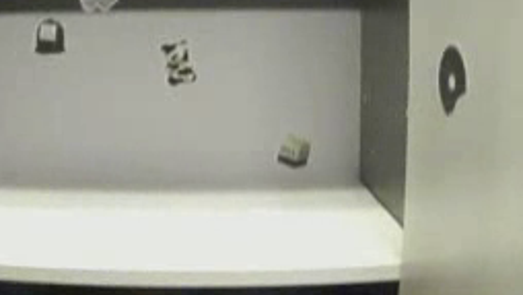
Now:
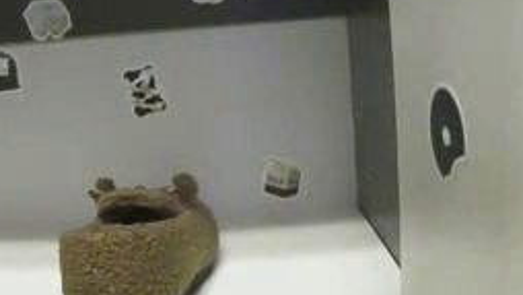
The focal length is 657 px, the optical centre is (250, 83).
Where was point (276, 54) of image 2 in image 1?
[298, 39]
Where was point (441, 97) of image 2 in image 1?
[450, 53]
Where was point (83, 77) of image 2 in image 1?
[123, 47]
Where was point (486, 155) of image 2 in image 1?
[482, 89]
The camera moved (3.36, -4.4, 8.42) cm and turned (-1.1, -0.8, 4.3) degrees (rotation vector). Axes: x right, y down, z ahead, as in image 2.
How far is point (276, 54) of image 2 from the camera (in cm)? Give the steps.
Same point in image 1: (298, 39)
Lens distortion: too large to triangulate
Depth by eye ~ 67.6 cm
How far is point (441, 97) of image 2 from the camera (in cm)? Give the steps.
Same point in image 1: (450, 53)
Lens distortion: too large to triangulate
Depth by eye ~ 29.3 cm
